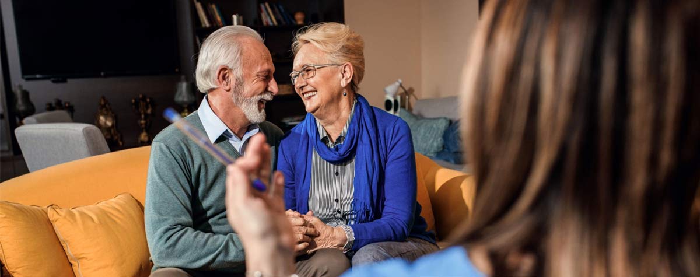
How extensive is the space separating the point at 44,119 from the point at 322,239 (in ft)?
8.49

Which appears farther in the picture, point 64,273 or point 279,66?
point 279,66

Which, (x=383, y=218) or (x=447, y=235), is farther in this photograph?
(x=447, y=235)

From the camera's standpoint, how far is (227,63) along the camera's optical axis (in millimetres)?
1811

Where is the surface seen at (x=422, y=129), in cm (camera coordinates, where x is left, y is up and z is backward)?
(-54, 7, -415)

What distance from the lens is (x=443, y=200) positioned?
7.50 feet

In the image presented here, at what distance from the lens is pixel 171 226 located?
1573 mm

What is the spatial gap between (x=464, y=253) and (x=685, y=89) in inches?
10.2

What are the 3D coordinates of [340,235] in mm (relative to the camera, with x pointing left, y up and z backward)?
(29, -295, -1673)

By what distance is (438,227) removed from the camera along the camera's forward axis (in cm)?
232

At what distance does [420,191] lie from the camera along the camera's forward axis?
2.23m

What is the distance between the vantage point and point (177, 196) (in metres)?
1.60

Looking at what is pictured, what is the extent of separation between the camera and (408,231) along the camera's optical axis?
1751 millimetres

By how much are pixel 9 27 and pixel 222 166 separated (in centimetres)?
362

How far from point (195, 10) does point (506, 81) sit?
15.2ft

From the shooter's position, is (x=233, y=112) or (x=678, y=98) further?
(x=233, y=112)

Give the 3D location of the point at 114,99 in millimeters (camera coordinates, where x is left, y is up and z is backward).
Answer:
(2063, 343, -4840)

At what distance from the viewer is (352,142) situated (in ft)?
5.95

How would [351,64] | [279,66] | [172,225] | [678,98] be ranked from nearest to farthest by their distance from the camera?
1. [678,98]
2. [172,225]
3. [351,64]
4. [279,66]

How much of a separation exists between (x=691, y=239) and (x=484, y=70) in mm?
286

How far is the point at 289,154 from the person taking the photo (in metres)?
1.89

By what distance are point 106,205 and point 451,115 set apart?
9.97 feet

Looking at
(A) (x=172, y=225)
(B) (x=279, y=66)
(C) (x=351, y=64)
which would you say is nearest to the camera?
(A) (x=172, y=225)
